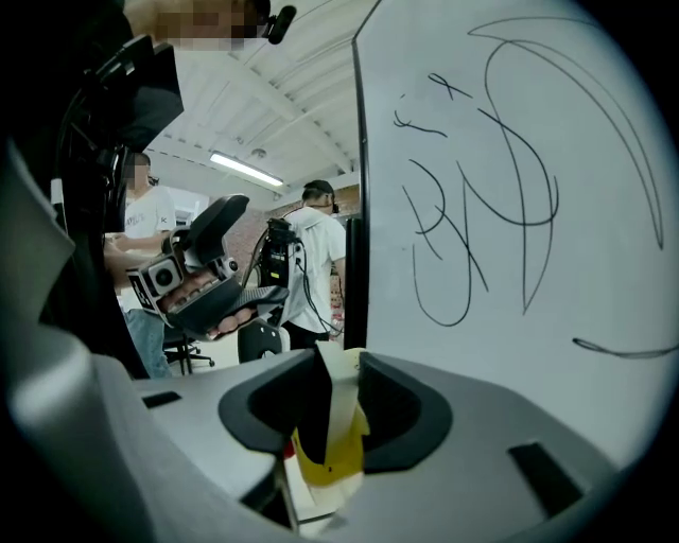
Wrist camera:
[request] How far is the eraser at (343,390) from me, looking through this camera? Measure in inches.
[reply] It's about 3.4 in away.
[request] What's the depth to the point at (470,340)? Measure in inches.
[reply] Somewhere near 3.0 in.
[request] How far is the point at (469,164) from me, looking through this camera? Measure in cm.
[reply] Estimated at 7.4 cm.
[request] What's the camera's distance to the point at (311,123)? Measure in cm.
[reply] About 158.3 cm from the camera.
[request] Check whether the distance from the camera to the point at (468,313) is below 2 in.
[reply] nope
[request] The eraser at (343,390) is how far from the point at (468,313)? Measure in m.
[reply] About 0.093 m.
